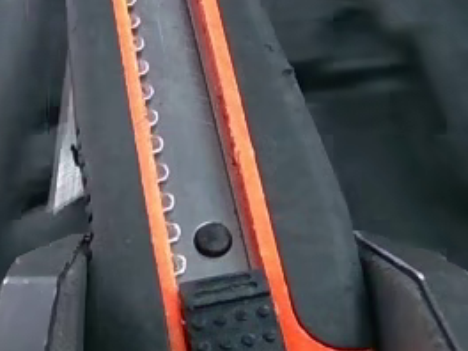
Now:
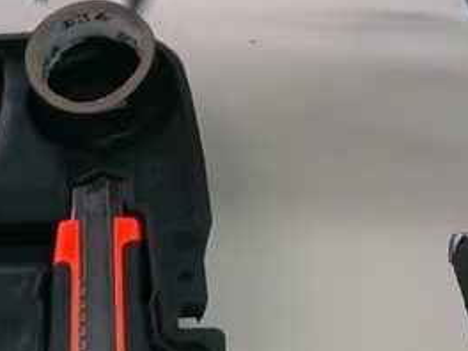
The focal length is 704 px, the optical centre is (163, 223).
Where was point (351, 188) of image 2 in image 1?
out of view
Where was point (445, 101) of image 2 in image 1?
out of view
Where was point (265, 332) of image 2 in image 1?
out of view
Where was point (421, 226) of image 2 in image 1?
out of view
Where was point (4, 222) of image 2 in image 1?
hidden
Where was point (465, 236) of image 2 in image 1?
on the gripper
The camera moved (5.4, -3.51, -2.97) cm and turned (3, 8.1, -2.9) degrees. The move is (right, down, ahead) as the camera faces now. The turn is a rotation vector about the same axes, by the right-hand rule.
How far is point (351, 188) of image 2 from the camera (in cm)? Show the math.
In image 1: out of view, so can't triangulate
Estimated depth ≈ 27.1 cm
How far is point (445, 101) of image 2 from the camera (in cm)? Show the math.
In image 1: out of view, so can't triangulate
Estimated depth ≈ 29.9 cm
